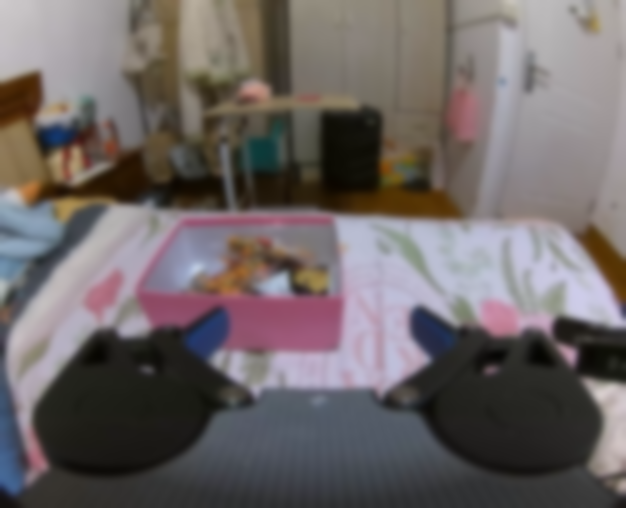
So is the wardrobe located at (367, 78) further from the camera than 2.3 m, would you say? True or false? false
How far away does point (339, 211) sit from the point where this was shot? 1.63 m
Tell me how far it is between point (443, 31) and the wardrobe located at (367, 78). 0.66 m
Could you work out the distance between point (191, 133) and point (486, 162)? 1.53 m
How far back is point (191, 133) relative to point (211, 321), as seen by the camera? 1.23 m
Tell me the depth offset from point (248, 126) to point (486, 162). -0.53 m
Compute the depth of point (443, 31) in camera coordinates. 1.41 m
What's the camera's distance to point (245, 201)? 1.42 m
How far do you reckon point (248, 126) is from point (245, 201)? 0.71 m
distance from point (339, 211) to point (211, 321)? 1.54 m
